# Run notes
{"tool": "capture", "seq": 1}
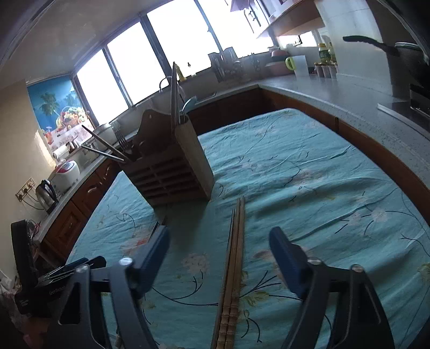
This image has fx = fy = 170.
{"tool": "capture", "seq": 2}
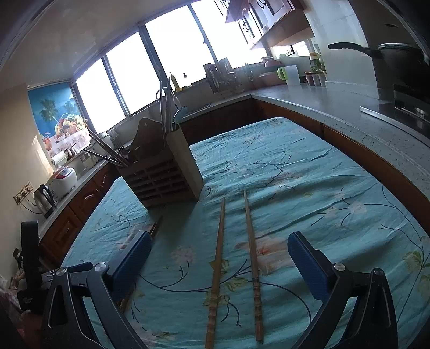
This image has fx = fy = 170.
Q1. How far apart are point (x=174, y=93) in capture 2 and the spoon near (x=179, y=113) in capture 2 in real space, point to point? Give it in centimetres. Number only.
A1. 159.4

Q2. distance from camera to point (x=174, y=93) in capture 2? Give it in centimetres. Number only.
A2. 156.3

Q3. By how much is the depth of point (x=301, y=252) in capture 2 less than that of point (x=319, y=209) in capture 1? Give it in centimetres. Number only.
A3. 10.2

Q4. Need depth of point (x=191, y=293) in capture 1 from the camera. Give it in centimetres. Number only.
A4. 16.6

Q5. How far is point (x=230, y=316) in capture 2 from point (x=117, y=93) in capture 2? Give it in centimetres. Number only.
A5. 244.1

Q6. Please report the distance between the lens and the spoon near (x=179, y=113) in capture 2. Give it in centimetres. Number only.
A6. 27.7

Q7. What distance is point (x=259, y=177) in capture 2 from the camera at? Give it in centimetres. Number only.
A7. 30.3

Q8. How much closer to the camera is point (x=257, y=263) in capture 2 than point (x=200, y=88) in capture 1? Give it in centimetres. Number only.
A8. 134.1

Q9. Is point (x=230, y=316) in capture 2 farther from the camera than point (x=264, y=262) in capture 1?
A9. no

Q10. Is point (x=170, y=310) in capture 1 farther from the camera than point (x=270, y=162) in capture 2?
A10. no

